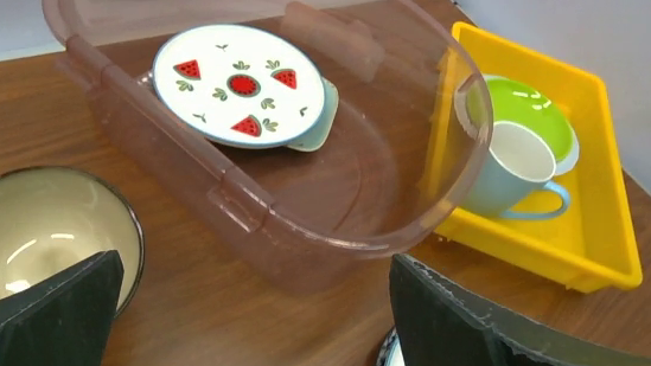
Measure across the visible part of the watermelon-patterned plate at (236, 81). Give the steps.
Physical size ≈ 20.4 cm
Opposite edges: (154, 64), (322, 106)
Apparent size = √((322 - 154)² + (106 - 64)²) = 173 px
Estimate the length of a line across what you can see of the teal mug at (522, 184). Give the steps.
Physical size ≈ 9.8 cm
Opposite edges: (509, 219), (541, 138)
Apparent size = √((541 - 509)² + (219 - 138)²) = 87 px
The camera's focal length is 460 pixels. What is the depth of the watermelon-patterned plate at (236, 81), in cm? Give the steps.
Depth = focal length · physical size / apparent size = 460 · 20.4 / 173 = 54.2 cm
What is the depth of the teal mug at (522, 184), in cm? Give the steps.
Depth = focal length · physical size / apparent size = 460 · 9.8 / 87 = 51.8 cm
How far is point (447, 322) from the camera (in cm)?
9.9
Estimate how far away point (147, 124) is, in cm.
38.1
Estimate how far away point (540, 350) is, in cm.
7.5
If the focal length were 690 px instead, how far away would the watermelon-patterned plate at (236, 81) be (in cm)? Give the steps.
Depth = focal length · physical size / apparent size = 690 · 20.4 / 173 = 81.4 cm
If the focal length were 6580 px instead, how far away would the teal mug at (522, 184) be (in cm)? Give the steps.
Depth = focal length · physical size / apparent size = 6580 · 9.8 / 87 = 741.2 cm
